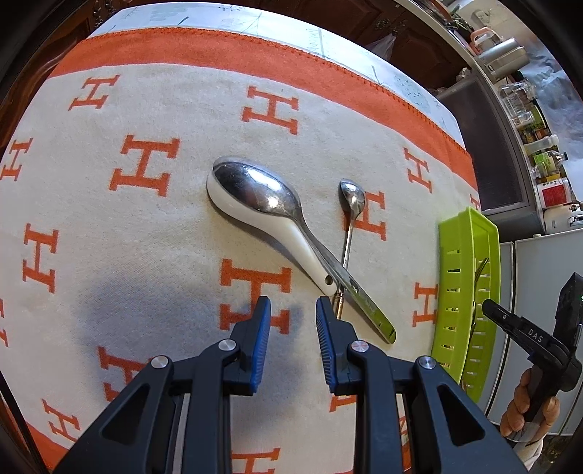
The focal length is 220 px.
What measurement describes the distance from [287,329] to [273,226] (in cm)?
6.7

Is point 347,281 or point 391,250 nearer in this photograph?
point 347,281

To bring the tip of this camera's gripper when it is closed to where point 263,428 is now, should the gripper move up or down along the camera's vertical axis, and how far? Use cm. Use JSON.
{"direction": "down", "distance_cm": 10.0}

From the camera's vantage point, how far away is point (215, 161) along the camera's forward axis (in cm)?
13.7

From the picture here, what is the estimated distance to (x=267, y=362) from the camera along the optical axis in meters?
0.134

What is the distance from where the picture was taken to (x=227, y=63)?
149 millimetres

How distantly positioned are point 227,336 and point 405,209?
0.616 ft

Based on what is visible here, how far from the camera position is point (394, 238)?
184 mm

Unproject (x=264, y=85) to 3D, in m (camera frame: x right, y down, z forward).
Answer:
(-0.022, -0.140, 0.158)

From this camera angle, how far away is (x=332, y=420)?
0.473ft

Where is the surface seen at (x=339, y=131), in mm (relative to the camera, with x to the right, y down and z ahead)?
(44, -103, 178)

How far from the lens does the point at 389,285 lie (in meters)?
0.176

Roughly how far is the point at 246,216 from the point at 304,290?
0.062 metres

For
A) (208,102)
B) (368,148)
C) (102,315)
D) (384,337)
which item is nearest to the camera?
(102,315)

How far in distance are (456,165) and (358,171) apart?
0.220 meters

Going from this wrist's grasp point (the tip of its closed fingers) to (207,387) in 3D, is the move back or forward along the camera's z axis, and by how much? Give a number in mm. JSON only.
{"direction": "back", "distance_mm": 75}

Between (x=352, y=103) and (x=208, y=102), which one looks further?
(x=352, y=103)

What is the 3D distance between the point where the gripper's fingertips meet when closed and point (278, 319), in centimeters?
1.8

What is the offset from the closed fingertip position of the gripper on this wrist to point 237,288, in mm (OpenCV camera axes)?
(-32, -9, 3)

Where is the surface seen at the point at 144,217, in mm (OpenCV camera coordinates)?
(-91, -18, 118)

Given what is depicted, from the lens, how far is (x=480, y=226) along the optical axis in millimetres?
211

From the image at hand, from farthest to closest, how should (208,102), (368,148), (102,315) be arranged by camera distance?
(368,148) > (208,102) > (102,315)

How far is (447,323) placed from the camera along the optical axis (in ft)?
0.595

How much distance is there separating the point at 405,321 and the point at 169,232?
0.671ft

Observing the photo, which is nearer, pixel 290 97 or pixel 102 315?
pixel 102 315

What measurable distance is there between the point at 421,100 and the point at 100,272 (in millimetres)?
449

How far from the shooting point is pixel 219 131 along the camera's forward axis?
0.462 ft
